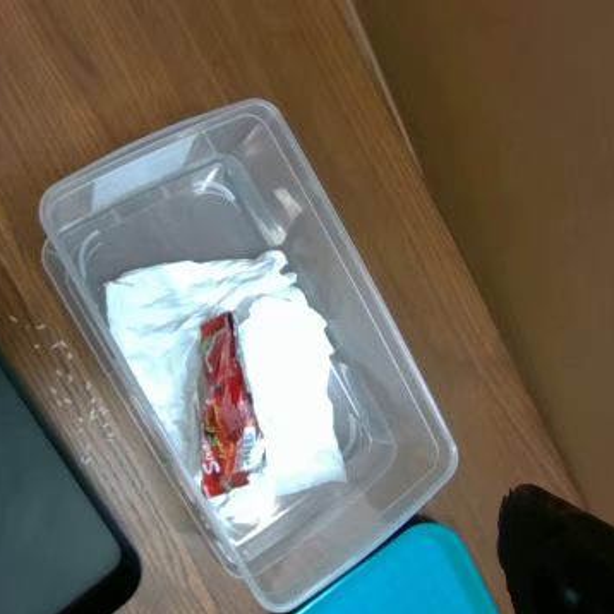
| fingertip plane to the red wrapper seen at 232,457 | 25.0 centimeters |
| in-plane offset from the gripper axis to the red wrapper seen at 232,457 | left 0.4 centimeters; down 20.5 centimeters |
